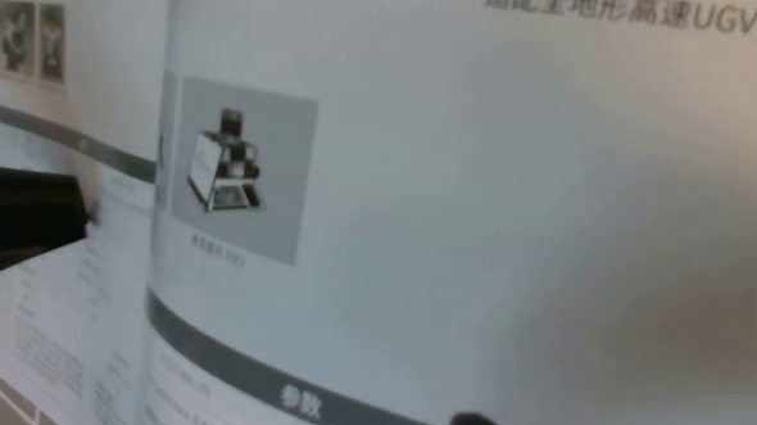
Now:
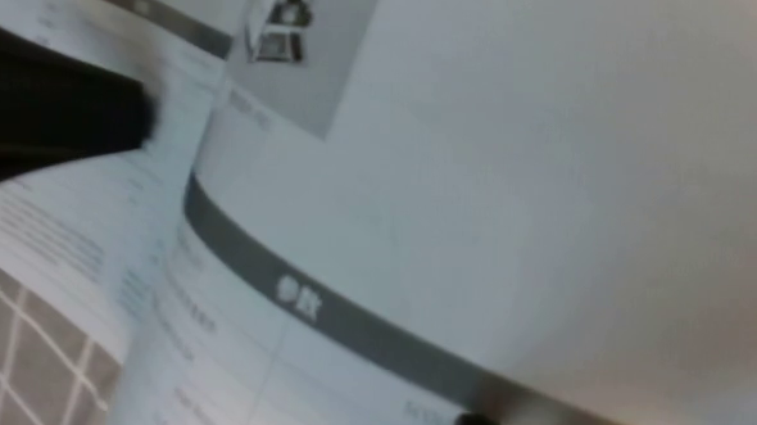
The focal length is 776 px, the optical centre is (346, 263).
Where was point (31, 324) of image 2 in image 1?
out of view
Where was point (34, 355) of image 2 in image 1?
[0, 423]
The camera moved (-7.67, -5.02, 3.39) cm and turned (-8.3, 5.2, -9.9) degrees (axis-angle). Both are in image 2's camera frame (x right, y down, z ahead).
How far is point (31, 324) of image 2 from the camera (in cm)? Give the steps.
Same point in image 1: out of view, so can't triangulate
Estimated depth: about 34.4 cm
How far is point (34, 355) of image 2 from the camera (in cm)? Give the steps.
Same point in image 1: (0, 423)
Lens distortion: small
With the camera's turn undone = (0, 423) rotated by (8.3, -5.2, 9.9) degrees = (-96, 244)
Parallax in x = -96 - 34 = -130 px
Pixels from centre = -96 - 346 = -442 px
Depth = (focal length * move right - pixels from centre * move ahead) / parallax = (776 * (-7.67) - (-442) * 3.39) / (-130) = (-5951.92 - (-1498.38)) / (-130) = -4453.54 / (-130) = 34.3 cm
